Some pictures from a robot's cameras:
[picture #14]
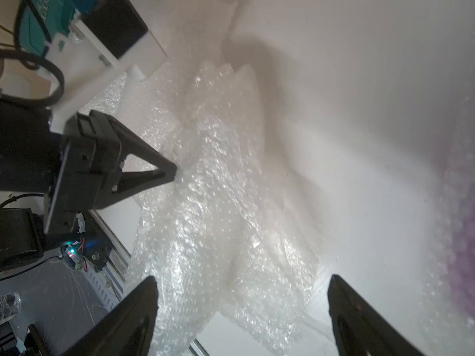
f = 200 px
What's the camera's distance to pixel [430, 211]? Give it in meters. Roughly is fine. 0.17 m
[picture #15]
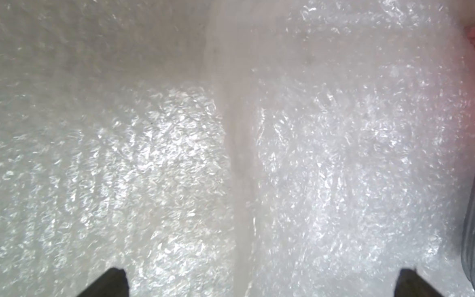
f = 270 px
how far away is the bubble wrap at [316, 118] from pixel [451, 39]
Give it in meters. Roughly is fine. 0.14 m
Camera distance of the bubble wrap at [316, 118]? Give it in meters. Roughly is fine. 0.20 m
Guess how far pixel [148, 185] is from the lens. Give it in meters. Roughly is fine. 0.19 m
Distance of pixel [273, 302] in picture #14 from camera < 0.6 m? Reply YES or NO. YES
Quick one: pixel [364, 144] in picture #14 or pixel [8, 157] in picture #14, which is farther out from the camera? pixel [364, 144] in picture #14
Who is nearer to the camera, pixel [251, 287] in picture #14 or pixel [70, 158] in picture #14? pixel [70, 158] in picture #14
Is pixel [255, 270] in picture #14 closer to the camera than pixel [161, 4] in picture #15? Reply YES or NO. NO
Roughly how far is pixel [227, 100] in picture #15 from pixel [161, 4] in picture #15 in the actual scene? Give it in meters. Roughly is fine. 0.07 m
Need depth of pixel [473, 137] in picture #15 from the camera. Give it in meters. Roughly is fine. 0.24 m
